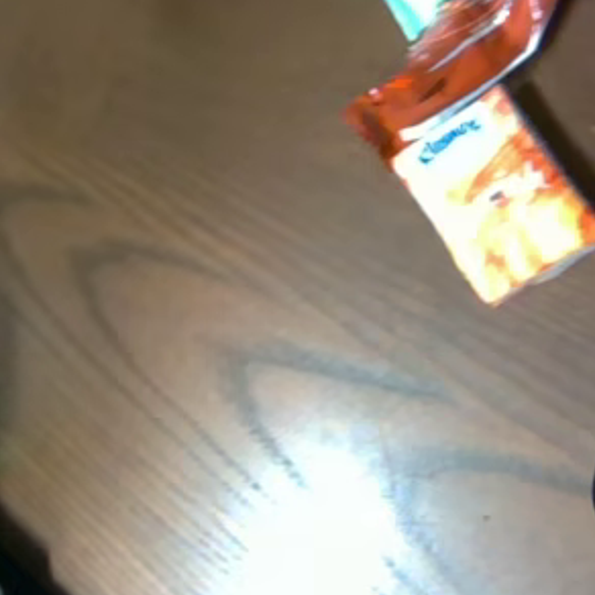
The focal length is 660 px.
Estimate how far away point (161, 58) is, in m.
0.376
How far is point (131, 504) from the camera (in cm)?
35.3
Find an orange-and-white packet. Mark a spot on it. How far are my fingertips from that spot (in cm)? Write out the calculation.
Where the fingertips would meet: at (241, 502), depth ~ 9.5 cm
Orange-and-white packet: at (518, 223), depth ~ 25.1 cm
Ahead = object depth - fingertip depth = 25.1 - 9.5 = 15.6 cm
Right of the fingertips ~ 10.5 cm
Down from the fingertips ~ -4.9 cm
Straight-line distance = sqrt(ahead**2 + right**2 + down**2) = sqrt(15.6**2 + 10.5**2 + (-4.9)**2) = 19.4 cm
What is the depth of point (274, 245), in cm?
33.1
